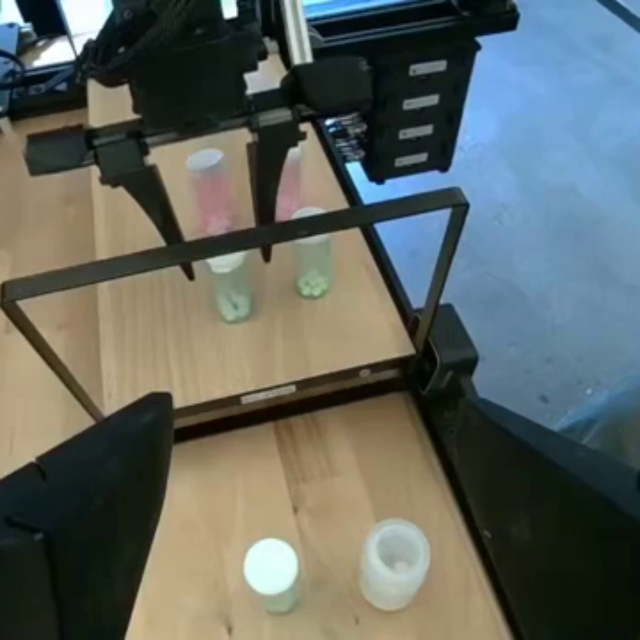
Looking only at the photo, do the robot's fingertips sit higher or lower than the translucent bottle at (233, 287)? lower
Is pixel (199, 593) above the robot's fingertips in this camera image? no
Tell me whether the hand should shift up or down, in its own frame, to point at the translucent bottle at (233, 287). down
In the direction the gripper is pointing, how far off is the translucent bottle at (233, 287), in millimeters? 288
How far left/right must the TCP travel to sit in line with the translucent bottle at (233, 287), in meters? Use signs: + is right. -0.033
